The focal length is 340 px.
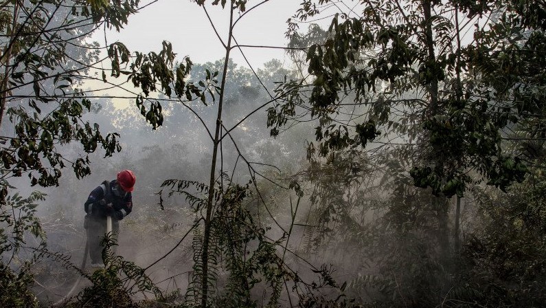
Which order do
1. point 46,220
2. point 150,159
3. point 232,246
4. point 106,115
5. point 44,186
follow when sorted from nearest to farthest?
point 232,246, point 44,186, point 46,220, point 150,159, point 106,115

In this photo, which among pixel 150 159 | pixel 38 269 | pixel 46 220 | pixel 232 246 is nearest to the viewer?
pixel 232 246

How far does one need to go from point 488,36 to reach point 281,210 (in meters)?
7.68

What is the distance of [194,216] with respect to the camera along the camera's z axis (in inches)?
475

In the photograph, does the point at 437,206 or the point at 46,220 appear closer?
the point at 437,206

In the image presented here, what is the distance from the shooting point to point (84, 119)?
4088 cm

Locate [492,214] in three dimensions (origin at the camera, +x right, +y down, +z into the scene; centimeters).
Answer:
(407, 112, 629)

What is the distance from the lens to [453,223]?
769 centimetres

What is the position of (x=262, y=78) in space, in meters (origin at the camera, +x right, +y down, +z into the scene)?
(-1.04, -7.15, 31.91)

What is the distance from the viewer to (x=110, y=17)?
4.69 meters

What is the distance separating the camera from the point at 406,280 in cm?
508

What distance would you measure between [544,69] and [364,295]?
4.29 m

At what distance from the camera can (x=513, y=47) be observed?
3.89 meters

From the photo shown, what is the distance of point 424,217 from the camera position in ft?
18.1

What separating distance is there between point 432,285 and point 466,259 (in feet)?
2.79

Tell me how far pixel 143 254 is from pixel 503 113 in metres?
9.65

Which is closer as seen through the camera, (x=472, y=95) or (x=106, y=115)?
(x=472, y=95)

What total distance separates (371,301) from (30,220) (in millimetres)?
5391

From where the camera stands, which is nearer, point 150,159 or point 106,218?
point 106,218

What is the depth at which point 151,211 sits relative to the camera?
15320 millimetres

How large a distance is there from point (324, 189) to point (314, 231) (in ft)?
5.69

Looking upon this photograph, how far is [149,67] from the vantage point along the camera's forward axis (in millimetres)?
2742

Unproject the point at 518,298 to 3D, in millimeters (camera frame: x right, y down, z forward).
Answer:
(3260, 1917, 4488)
